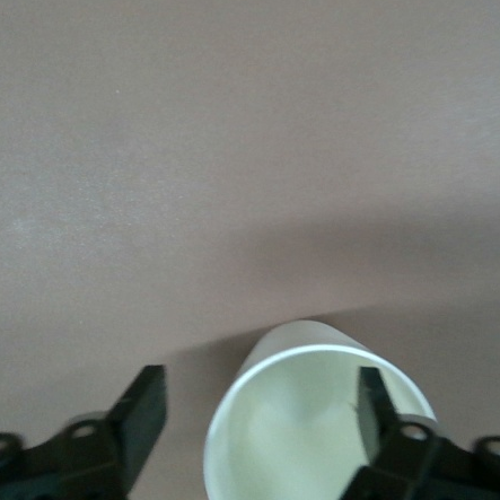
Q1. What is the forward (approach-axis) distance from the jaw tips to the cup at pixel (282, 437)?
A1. 4.0 centimeters

